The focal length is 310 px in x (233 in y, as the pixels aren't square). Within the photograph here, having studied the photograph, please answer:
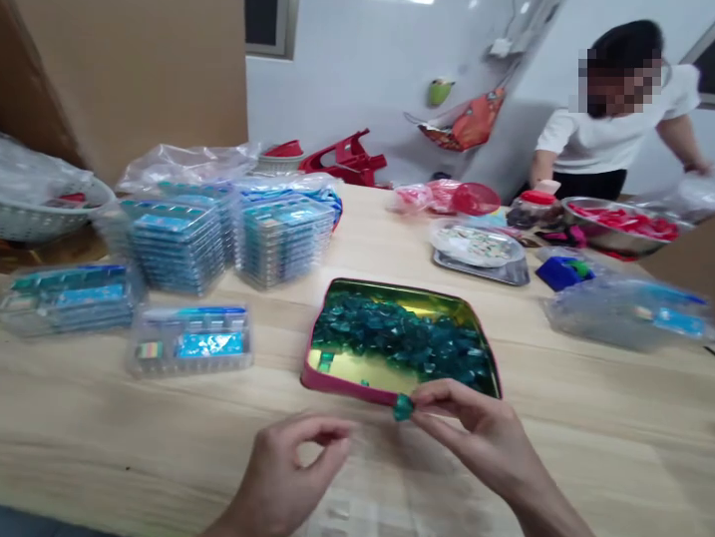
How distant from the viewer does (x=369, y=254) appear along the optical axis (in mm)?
741

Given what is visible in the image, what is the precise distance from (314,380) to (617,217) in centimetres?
123.4

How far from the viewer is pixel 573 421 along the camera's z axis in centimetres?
46.3

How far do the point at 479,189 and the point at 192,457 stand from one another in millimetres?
1096

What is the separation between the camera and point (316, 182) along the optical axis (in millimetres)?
795

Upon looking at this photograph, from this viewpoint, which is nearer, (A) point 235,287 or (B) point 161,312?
(B) point 161,312

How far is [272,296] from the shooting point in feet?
1.790

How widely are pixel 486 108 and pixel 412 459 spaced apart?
186.1cm

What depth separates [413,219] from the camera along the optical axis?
3.246 ft

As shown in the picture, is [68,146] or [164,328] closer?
[164,328]

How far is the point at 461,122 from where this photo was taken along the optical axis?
163.5 cm

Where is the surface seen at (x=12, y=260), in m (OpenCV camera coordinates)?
(-0.565, -0.017, 0.424)

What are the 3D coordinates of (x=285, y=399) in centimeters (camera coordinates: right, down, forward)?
(-9.0, 21.4, 37.4)

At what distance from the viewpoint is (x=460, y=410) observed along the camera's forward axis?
1.008 feet

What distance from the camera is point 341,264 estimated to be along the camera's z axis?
0.669 m

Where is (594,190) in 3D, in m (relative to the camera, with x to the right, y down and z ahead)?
(1.143, -0.507, 1.761)

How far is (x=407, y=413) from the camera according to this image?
0.988 ft

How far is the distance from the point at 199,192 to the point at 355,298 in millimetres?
370

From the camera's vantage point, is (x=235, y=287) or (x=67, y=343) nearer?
(x=67, y=343)

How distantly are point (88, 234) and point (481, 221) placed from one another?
3.178 feet

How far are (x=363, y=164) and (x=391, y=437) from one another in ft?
5.390
